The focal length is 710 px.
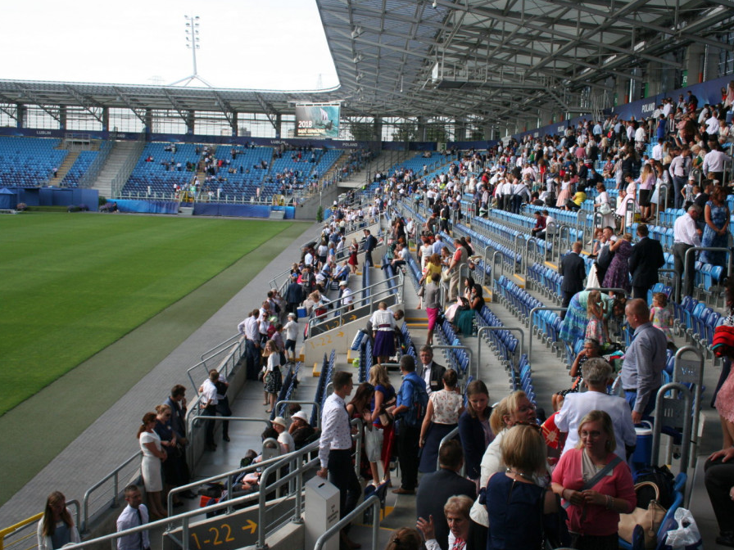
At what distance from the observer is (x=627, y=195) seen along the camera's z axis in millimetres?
13597

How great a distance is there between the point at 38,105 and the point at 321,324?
61.1 m

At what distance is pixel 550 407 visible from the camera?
7.55m

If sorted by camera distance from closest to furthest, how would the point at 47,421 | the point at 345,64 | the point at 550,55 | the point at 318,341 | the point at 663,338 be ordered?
the point at 663,338 < the point at 47,421 < the point at 318,341 < the point at 550,55 < the point at 345,64

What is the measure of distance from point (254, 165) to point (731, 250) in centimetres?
5871

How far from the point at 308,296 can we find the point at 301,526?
12.7m

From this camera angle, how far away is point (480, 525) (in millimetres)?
3782

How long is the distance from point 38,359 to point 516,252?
10.4 metres

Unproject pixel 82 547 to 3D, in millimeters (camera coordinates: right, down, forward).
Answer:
(-2669, 2556, 6731)

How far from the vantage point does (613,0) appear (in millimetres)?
18818

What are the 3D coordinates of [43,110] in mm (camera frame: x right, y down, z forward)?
(-30379, -15414, 67509)

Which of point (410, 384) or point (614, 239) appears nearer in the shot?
point (410, 384)

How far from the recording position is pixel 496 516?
3.57 meters

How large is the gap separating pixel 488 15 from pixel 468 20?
494 centimetres

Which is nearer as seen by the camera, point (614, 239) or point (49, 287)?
point (614, 239)

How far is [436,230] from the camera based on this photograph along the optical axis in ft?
75.3

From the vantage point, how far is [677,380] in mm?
5272

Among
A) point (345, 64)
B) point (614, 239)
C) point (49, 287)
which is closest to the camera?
point (614, 239)

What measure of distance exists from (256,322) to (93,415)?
3.61 metres

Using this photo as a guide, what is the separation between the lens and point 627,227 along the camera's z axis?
538 inches

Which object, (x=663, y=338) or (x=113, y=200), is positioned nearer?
(x=663, y=338)

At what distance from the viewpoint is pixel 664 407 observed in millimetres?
4935

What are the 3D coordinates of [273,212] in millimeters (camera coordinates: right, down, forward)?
(-7359, -4926, 55999)
